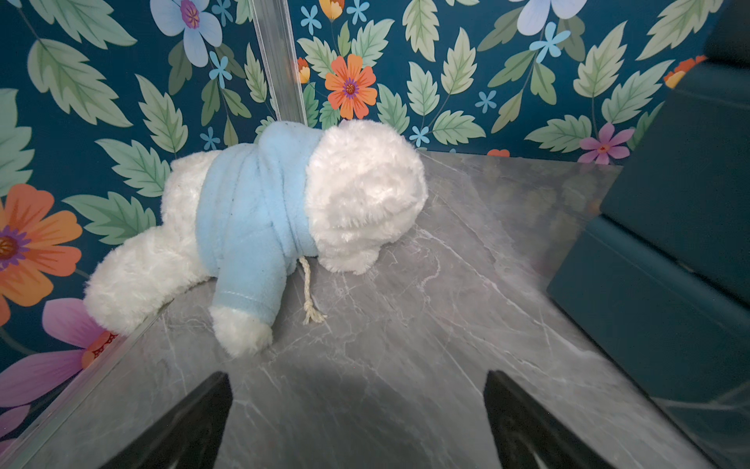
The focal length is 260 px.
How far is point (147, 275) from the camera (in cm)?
20.4
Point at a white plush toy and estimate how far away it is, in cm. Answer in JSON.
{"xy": [324, 194], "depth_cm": 17.3}
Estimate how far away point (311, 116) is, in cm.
47.5
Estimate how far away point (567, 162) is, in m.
0.386
